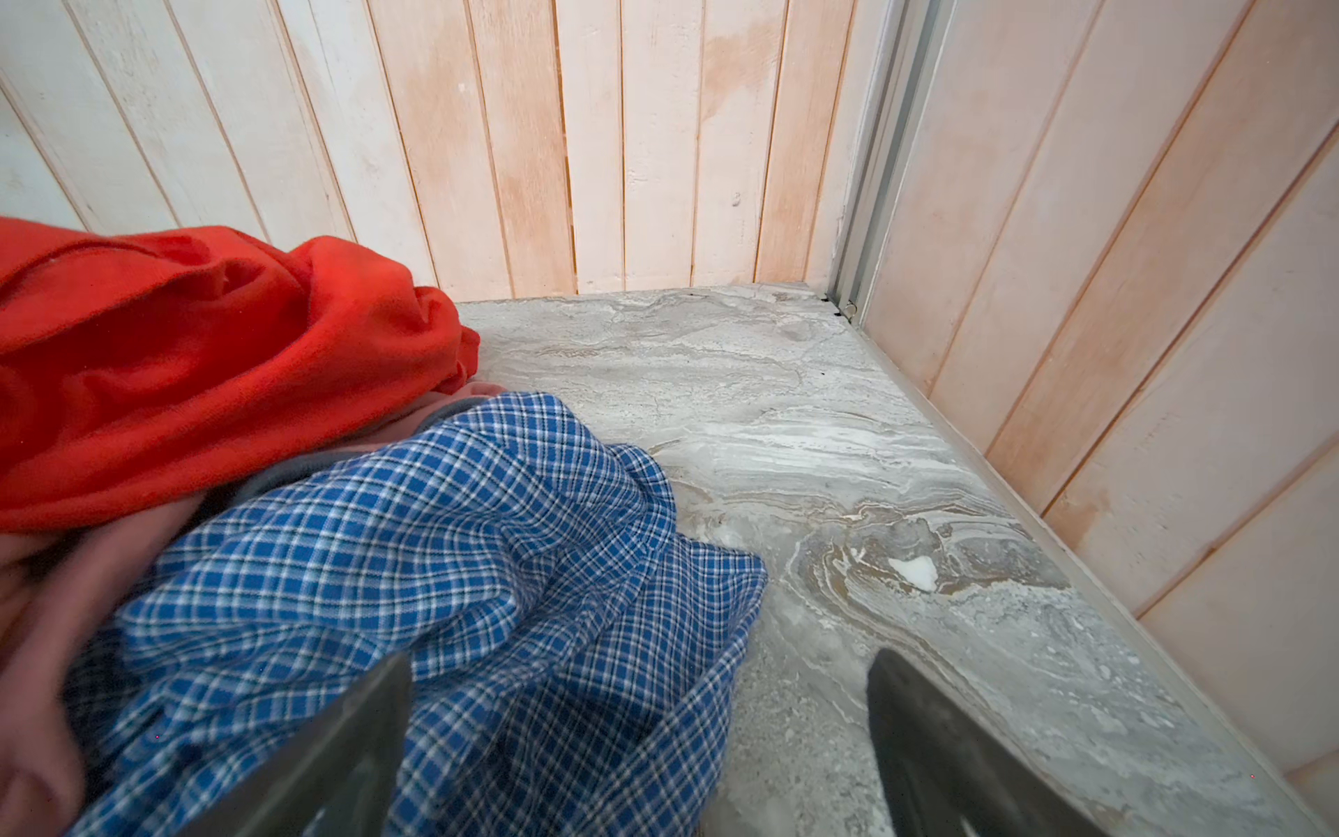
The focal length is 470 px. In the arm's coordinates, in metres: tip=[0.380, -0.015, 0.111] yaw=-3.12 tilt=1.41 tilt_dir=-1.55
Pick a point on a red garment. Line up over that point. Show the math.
Red garment: at (197, 353)
Going straight down, the gripper lands at: (645, 788)
Error right in the picture ≈ -0.144 m
Error up in the picture ≈ 0.090 m
Picture right, in the arm's axes = (cos(yaw), sin(yaw)) = (cos(-3.12), sin(-3.12)) = (-1.000, -0.022)
Picture up, in the arm's axes = (-sin(yaw), cos(yaw)) = (0.022, -1.000)
Move = error right × picture right + error up × picture up = -0.144 × (-1.000, -0.022) + 0.090 × (0.022, -1.000) = (0.146, -0.087) m
Target = tip + move = (0.380, -0.015) + (0.146, -0.087) = (0.526, -0.102) m
Distance to move = √(0.146² + (-0.087)²) = 0.170 m
Lined up before the move (within 0.02 m)? 0.170 ≥ 0.02, so no
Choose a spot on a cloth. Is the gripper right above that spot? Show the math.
Cloth: at (490, 547)
Going straight down, the gripper lands at: (645, 788)
Error right in the picture ≈ -0.048 m
Error up in the picture ≈ 0.052 m
Picture right, in the arm's axes = (cos(yaw), sin(yaw)) = (cos(-3.12), sin(-3.12)) = (-1.000, -0.022)
Picture up, in the arm's axes = (-sin(yaw), cos(yaw)) = (0.022, -1.000)
Move = error right × picture right + error up × picture up = -0.048 × (-1.000, -0.022) + 0.052 × (0.022, -1.000) = (0.049, -0.051) m
Target = tip + move = (0.380, -0.015) + (0.049, -0.051) = (0.429, -0.066) m
Distance to move = √(0.049² + (-0.051)²) = 0.071 m
Lined up (within 0.02 m)? 0.071 ≥ 0.02, so no
